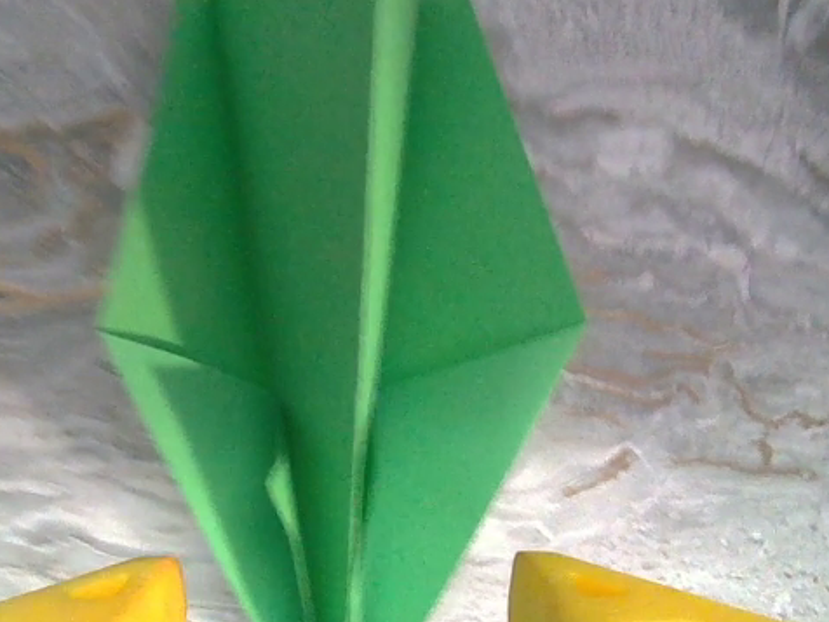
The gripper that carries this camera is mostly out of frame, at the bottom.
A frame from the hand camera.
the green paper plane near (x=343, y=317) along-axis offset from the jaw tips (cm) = 6.6
